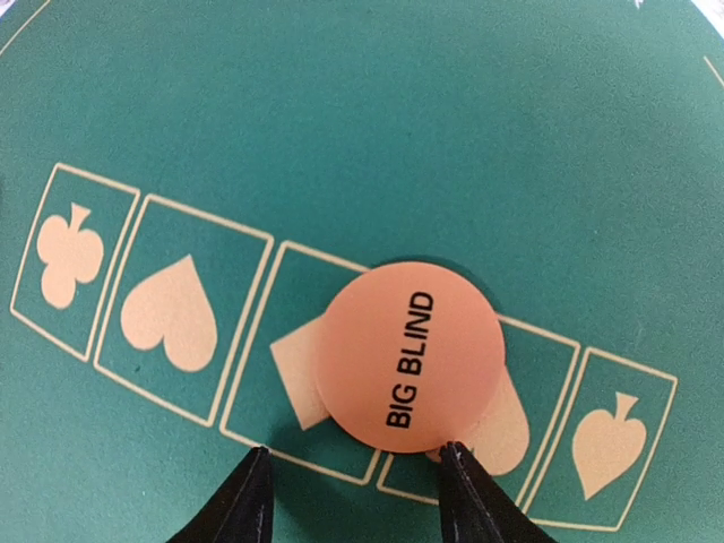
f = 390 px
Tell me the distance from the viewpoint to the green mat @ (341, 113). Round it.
0.10 metres

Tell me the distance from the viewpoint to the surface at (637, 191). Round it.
0.10 metres

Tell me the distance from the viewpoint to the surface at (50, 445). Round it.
0.10 metres

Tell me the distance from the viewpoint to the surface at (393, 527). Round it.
0.09 metres

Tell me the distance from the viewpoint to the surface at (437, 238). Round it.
0.10 metres

